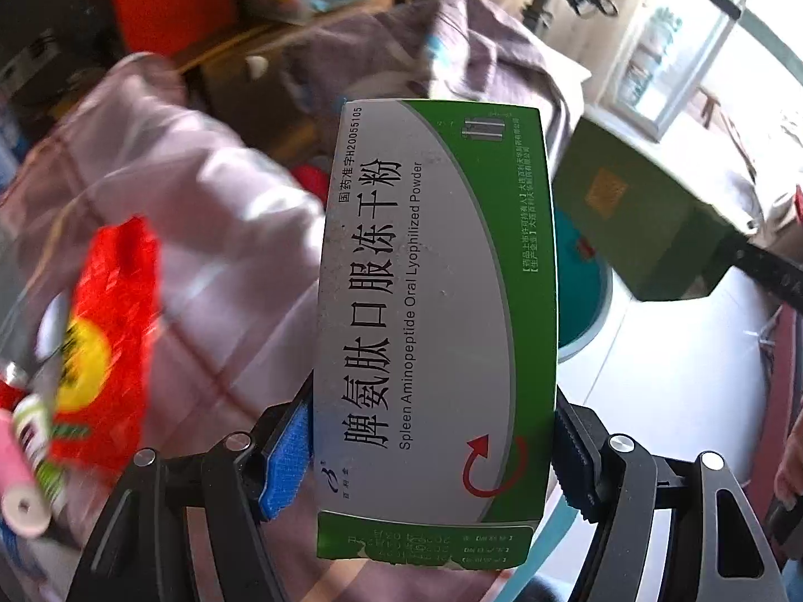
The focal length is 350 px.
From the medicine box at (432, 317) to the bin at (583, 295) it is 0.332 m.
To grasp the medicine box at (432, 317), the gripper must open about 0.070 m.
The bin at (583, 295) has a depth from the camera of 0.374 m.
